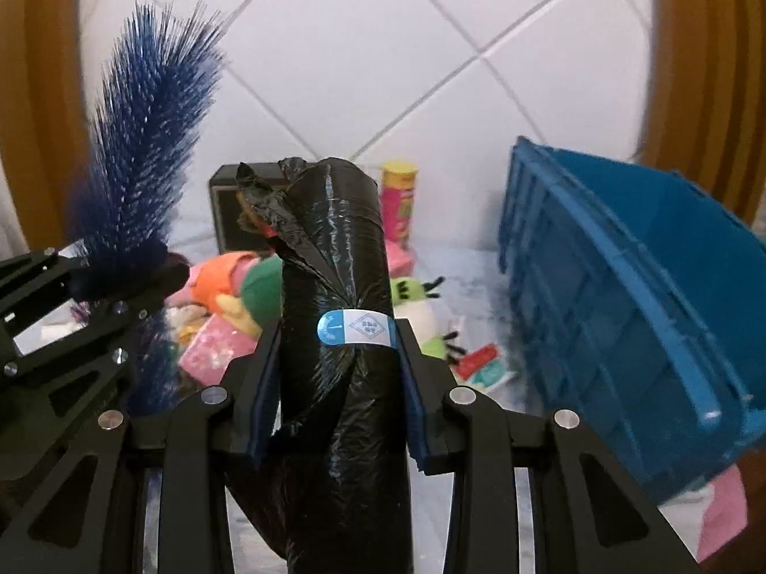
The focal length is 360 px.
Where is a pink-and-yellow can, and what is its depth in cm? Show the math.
Position in the image: (398, 176)
Opposite edges: (391, 240), (401, 160)
Apparent size = √((401 − 391)² + (240 − 160)²) = 81 px
Physical size ≈ 16.2 cm
Distance = focal length × physical size / apparent size = 360 × 16.2 / 81 = 72.0 cm
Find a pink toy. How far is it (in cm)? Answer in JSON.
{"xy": [219, 341], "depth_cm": 43.1}
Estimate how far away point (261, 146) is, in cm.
80.4
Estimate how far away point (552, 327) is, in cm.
34.5
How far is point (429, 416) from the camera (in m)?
0.07
